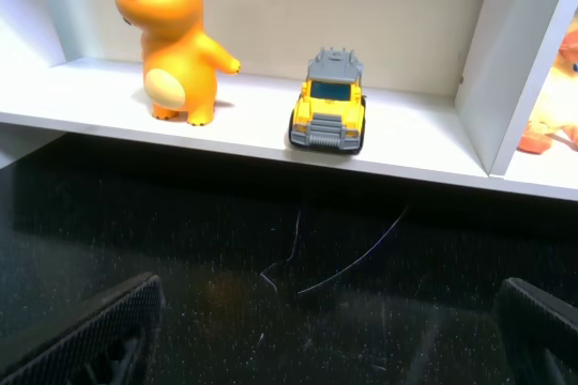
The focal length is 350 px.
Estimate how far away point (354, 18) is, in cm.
40.8
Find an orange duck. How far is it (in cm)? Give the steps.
Pixel: (175, 59)
Edges: (142, 68), (217, 44)
Apparent span = sqrt((217 - 142)**2 + (68 - 44)**2) = 79 px
Physical span ~ 7.1 cm
Distance from the camera = focal length * physical span / apparent span = 350 * 7.1 / 79 = 31.5 cm
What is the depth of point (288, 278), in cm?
30.5
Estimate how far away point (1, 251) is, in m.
0.311
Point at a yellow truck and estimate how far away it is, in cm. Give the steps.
Pixel: (330, 102)
Edges: (299, 95), (365, 104)
Apparent span = sqrt((365 - 299)**2 + (104 - 95)**2) = 67 px
Physical span ~ 5.4 cm
Distance from the camera = focal length * physical span / apparent span = 350 * 5.4 / 67 = 28.2 cm
